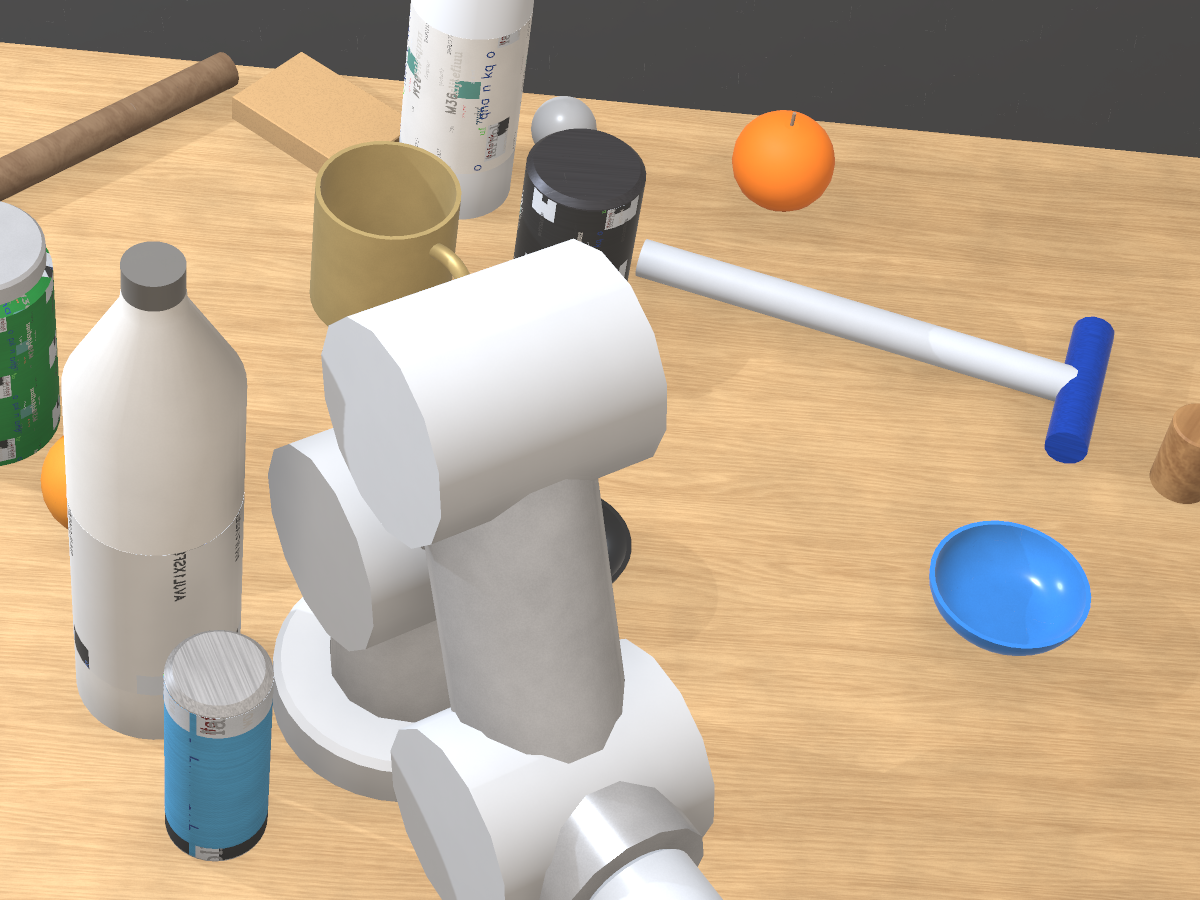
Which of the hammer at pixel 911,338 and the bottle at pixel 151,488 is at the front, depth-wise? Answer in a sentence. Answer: Of the bottle at pixel 151,488 and the hammer at pixel 911,338, the one nearer the lens is the bottle.
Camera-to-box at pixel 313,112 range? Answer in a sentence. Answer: Looking through the camera, the box at pixel 313,112 is about 5.5 ft away.
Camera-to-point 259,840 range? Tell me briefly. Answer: The camera is separated from point 259,840 by 4.3 ft.
